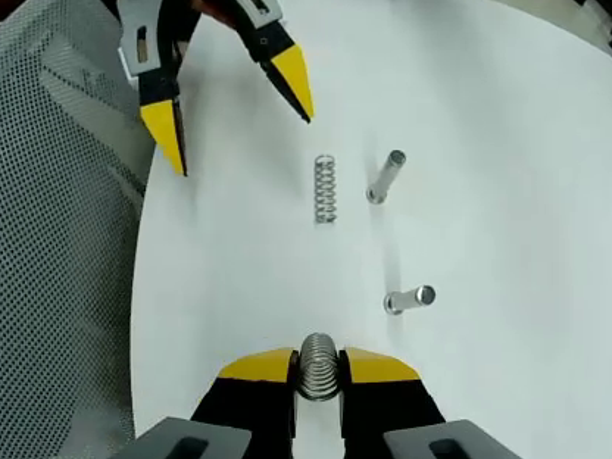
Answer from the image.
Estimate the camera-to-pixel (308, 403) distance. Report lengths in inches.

7.5 in

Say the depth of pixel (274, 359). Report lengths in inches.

4.1 in

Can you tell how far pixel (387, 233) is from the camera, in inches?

9.2 in

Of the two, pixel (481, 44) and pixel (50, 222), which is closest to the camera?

pixel (50, 222)

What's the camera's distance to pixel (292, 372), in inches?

4.0 in

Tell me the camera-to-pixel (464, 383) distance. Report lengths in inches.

7.7 in

